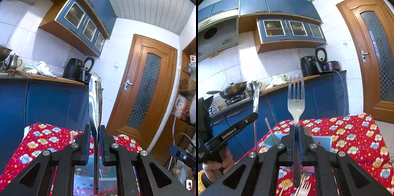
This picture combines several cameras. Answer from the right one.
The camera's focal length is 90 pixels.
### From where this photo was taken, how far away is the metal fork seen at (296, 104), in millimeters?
139

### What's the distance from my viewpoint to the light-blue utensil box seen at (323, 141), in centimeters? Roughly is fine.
22

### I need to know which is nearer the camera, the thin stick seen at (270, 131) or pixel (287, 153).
pixel (287, 153)

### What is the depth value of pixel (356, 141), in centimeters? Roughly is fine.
26

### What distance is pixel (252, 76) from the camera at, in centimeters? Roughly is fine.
110

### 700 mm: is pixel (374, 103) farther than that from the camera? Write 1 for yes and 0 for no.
1

